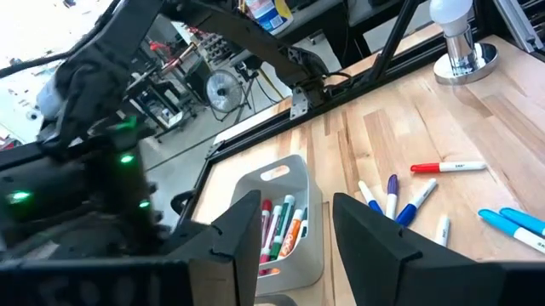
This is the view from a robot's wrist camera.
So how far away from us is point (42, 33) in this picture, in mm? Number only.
3866
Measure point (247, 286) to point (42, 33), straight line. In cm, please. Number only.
531.7
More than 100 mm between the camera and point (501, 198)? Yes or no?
Yes.
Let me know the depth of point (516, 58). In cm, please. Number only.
44.5
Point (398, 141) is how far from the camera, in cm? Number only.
46.4
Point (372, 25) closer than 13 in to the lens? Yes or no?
No.
